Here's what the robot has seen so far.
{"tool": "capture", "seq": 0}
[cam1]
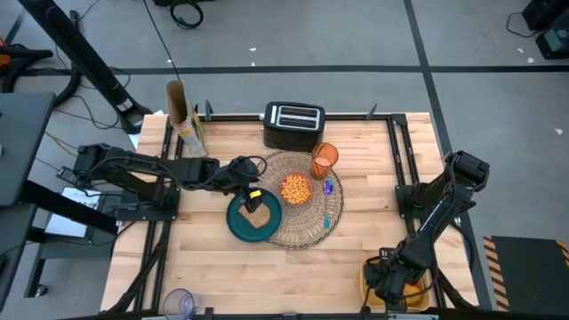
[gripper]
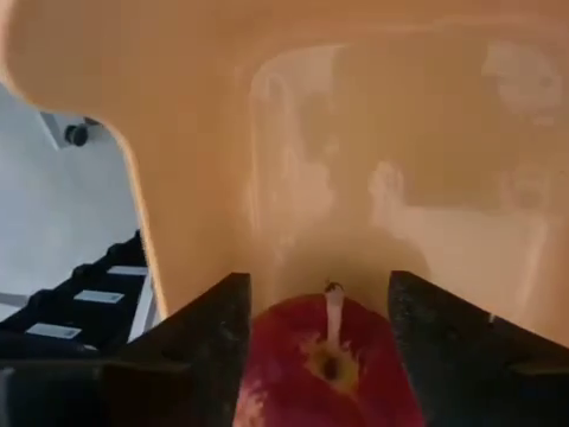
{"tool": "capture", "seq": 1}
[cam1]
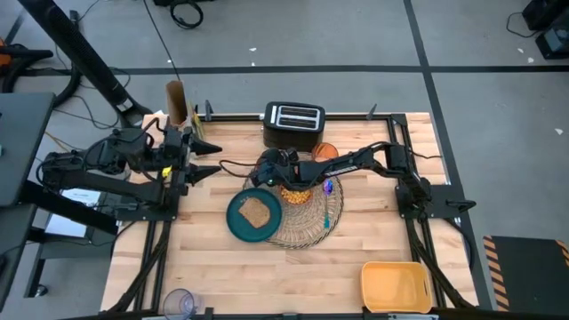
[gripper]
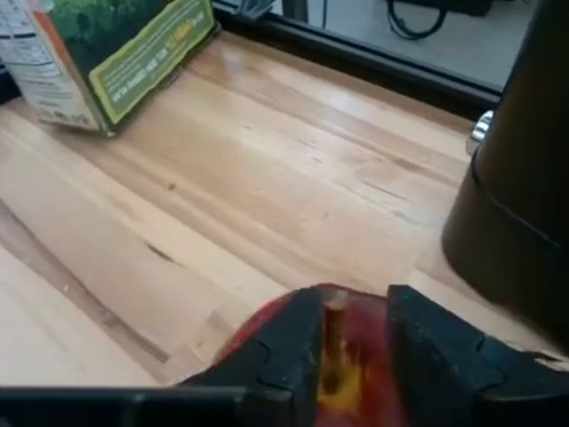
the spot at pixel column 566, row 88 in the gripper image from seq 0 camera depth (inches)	4.1
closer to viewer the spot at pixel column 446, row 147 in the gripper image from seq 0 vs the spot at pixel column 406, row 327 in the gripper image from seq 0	spot at pixel column 406, row 327 in the gripper image from seq 0
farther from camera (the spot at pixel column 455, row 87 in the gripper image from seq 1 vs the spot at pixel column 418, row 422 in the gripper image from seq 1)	spot at pixel column 455, row 87 in the gripper image from seq 1
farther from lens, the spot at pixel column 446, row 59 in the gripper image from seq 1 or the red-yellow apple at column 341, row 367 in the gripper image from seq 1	spot at pixel column 446, row 59 in the gripper image from seq 1
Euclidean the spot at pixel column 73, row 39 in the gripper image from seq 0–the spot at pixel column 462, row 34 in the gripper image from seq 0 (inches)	3.9
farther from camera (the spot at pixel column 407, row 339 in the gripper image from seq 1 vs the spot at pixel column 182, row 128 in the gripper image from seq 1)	spot at pixel column 182, row 128 in the gripper image from seq 1
